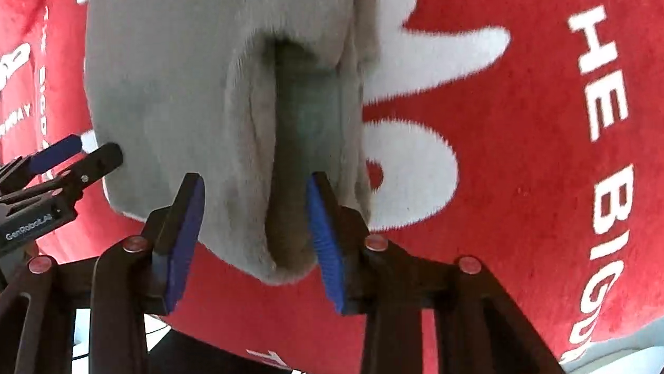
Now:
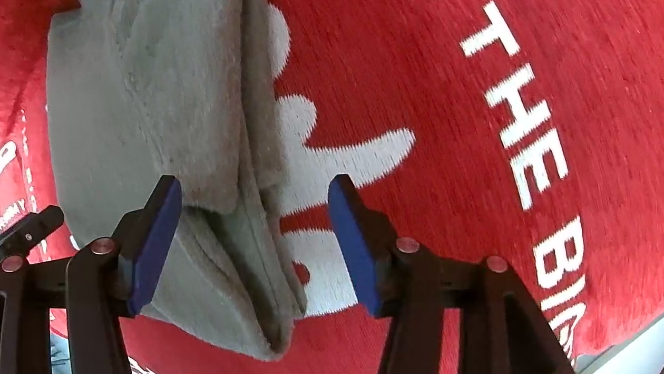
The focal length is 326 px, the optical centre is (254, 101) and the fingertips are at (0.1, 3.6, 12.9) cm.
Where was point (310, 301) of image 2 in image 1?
[375, 211]
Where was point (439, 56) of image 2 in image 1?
out of view
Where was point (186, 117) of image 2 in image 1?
out of view
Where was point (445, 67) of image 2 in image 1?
out of view
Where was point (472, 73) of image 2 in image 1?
out of view
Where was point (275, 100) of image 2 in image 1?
out of view
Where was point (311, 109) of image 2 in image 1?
out of view
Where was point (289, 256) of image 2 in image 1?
[365, 151]
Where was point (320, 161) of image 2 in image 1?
[416, 45]
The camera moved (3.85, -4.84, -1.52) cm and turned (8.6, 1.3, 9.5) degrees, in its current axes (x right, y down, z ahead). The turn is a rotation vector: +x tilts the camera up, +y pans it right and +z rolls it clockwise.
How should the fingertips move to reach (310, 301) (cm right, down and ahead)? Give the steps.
In image 1: (375, 211)
Lens distortion: large, but it mostly cancels out here
With the camera's turn undone = (375, 211) rotated by (-8.6, -1.3, -9.5) degrees = (395, 245)
Shift in x = 395 - 310 = 85 px
Pixels from centre = 395 - 254 = 141 px
Depth = (focal length · move right - pixels from centre · move ahead) / shift = (326 · 3.85 - 141 · (-1.52)) / 85 = (1255.1 - (-214.32)) / 85 = 1469.42 / 85 = 17.3 cm
Right of the camera ≈ 3.4 cm
Down from the camera ≈ 12.4 cm
From the fingertips = (right, down, depth) - fingertips = (3.4, 12.4, 17.3) - (0.1, 3.6, 12.9) = (3.3, 8.8, 4.4) cm
Between the fingers? no
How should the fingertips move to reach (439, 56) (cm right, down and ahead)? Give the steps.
In image 1: out of view, so can't triangulate
Depth ≈ 14.1 cm
Right of the camera ≈ 9.1 cm
Down from the camera ≈ -2.2 cm
From the fingertips = (right, down, depth) - fingertips = (9.1, -2.2, 14.1) - (0.1, 3.6, 12.9) = (9.0, -5.8, 1.2) cm
Between the fingers? no
